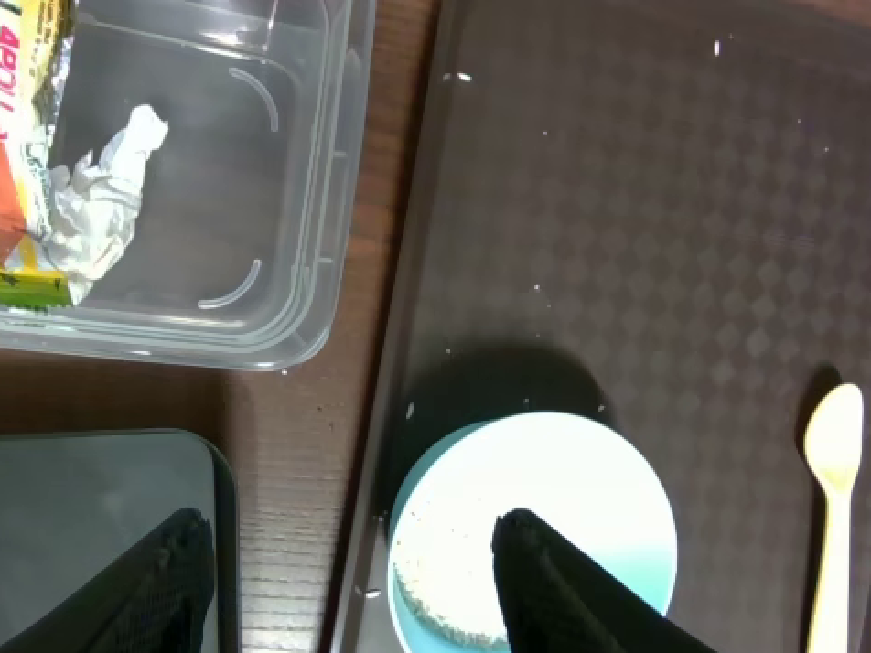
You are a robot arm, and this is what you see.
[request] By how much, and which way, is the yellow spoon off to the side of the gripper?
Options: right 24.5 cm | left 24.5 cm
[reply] right 24.5 cm
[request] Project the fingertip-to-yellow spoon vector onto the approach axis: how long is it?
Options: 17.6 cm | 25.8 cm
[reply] 17.6 cm
